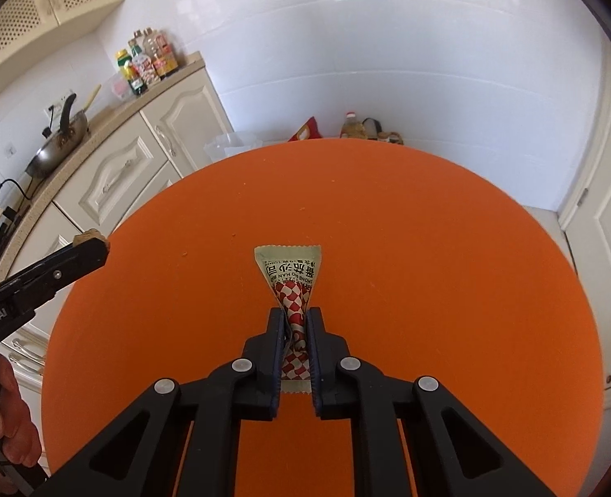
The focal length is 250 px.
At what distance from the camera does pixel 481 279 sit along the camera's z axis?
0.139 meters

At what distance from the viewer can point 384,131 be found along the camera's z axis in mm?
951

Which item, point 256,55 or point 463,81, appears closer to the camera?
point 463,81

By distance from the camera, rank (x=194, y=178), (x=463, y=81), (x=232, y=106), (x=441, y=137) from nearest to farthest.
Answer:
(x=194, y=178) < (x=463, y=81) < (x=441, y=137) < (x=232, y=106)

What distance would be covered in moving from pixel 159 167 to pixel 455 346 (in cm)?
93.7

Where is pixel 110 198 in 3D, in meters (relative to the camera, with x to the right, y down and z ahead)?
(-0.584, -0.154, 0.590)

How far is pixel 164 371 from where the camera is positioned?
14.4cm

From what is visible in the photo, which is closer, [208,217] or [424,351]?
[424,351]

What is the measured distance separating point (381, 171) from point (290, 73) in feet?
2.892

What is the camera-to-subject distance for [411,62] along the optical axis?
0.672 meters

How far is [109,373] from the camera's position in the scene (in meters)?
0.148

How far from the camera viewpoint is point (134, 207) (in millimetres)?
679

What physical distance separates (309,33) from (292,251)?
95.2cm

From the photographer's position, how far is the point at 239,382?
6.9 cm

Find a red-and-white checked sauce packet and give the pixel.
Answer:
(292, 275)

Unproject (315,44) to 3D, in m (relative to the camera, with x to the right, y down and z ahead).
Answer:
(0.051, -0.749, 0.709)

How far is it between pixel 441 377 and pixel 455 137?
107.1 centimetres

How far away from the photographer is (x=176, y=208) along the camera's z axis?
0.256 m
